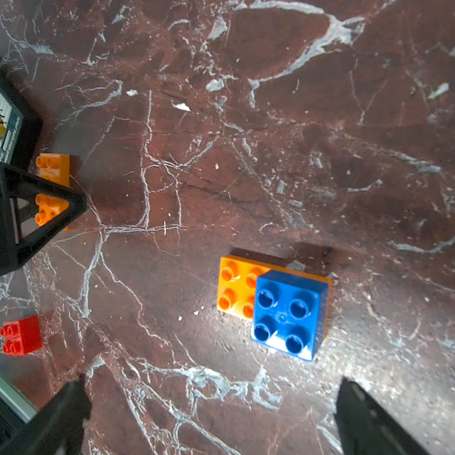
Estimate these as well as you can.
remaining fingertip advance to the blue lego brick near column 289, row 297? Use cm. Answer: ~5.7 cm
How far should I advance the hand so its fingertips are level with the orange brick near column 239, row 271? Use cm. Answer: ~9.1 cm
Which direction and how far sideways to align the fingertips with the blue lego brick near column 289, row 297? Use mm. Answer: 37 mm right
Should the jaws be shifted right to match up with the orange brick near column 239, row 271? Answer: yes
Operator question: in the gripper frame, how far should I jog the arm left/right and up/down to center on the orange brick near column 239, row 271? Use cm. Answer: 1.7 cm right, then 2.2 cm down
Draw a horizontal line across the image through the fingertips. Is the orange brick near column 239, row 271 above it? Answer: yes
